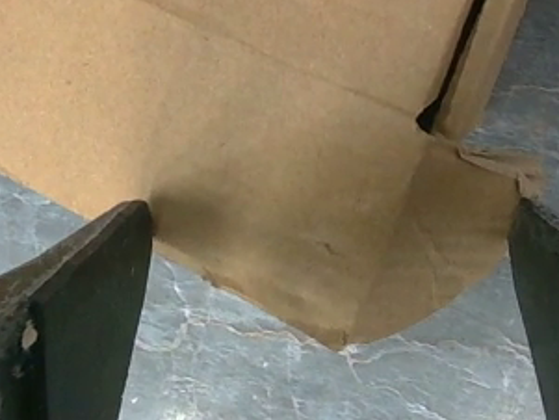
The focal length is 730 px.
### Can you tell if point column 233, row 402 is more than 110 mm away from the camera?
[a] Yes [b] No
[a] Yes

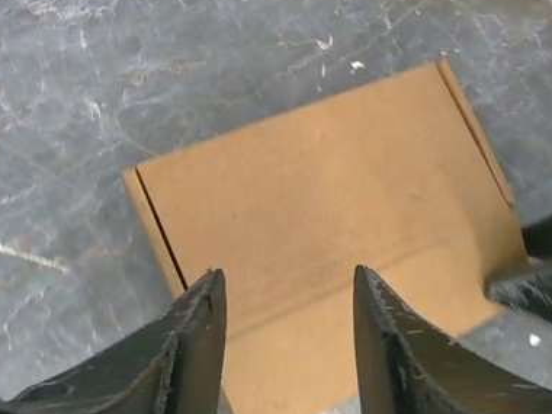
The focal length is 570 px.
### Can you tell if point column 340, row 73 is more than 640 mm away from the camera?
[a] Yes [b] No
[b] No

